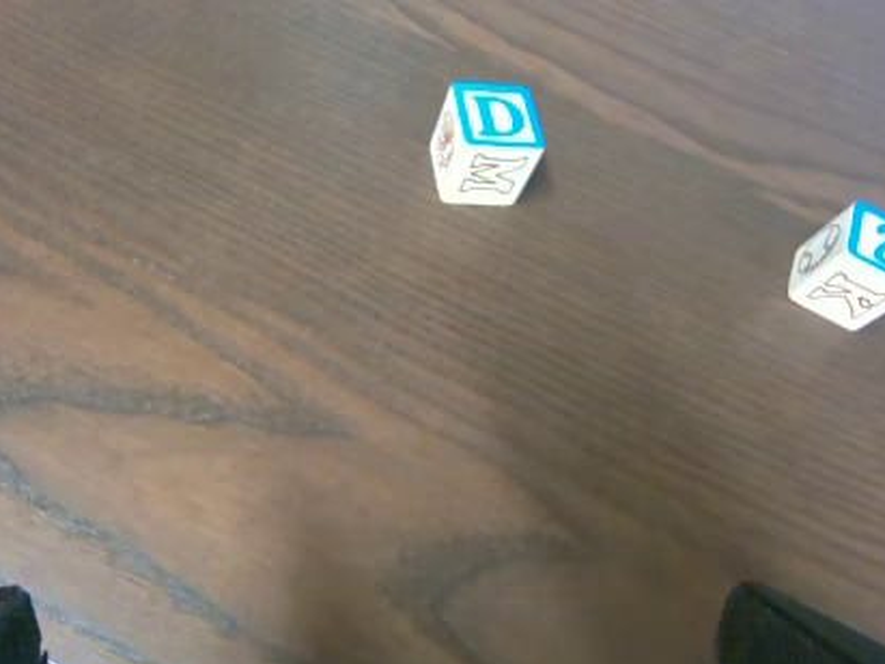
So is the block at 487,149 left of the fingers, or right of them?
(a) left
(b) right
(b) right
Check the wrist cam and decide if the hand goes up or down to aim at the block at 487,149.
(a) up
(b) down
(a) up
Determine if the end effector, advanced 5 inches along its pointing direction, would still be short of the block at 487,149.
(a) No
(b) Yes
(b) Yes
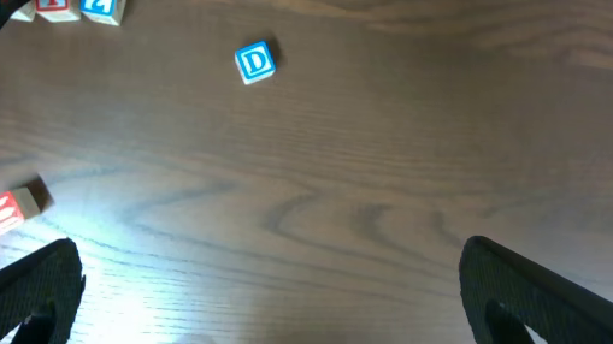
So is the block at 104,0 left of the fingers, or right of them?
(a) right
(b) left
(b) left
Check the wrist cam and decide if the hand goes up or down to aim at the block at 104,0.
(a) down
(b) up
(b) up
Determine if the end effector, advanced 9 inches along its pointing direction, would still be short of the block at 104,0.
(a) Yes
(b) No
(a) Yes
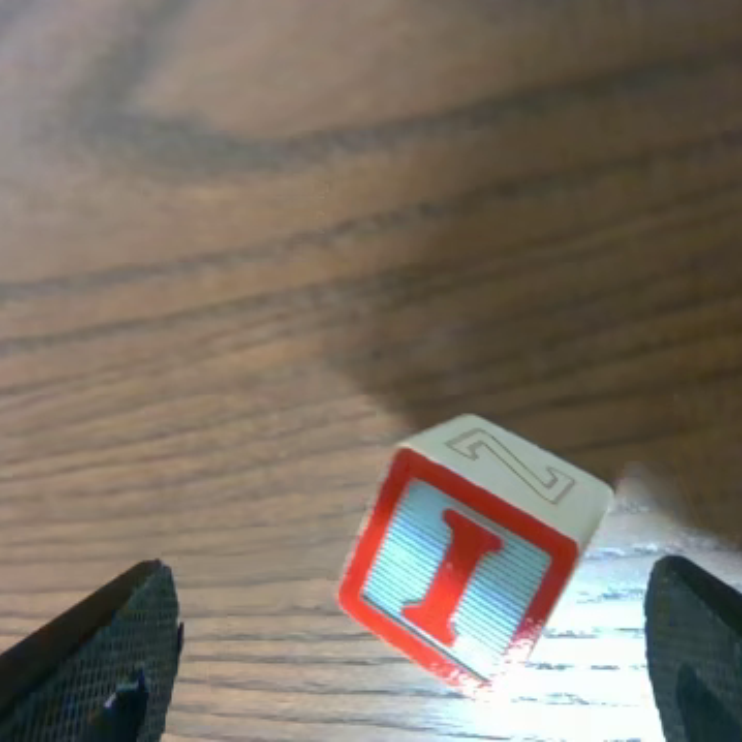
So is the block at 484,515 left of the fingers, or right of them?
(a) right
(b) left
(a) right
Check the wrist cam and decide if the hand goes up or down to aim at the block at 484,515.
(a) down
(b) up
(b) up
